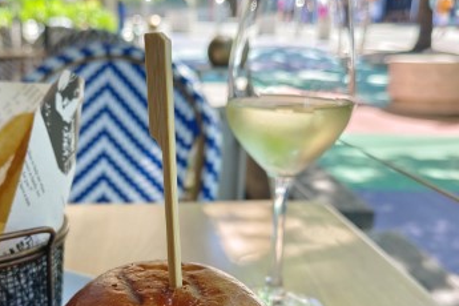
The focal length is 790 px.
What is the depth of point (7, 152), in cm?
45.7
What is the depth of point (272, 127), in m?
0.48
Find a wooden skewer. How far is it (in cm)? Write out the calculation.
Location: (165, 139)
Edge pixels: (154, 32), (178, 288)
Apparent span = sqrt((178 - 154)^2 + (288 - 32)^2) = 257 px
Actual span ≈ 10.2 cm
Depth = focal length * actual span / apparent span = 790 * 10.2 / 257 = 31.4 cm
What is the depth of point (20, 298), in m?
0.42
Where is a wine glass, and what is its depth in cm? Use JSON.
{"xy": [290, 97], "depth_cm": 49.5}
